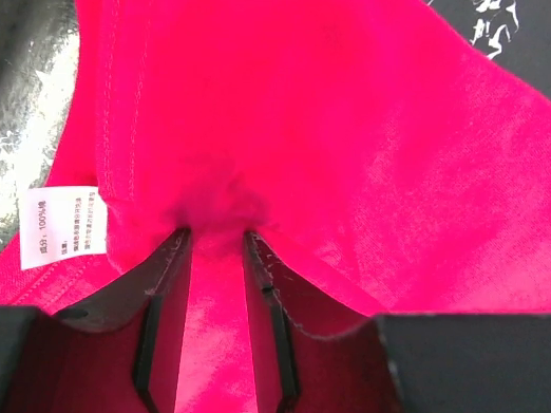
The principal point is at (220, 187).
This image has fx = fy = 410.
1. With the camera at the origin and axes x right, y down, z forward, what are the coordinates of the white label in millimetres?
(-53, 11, 137)
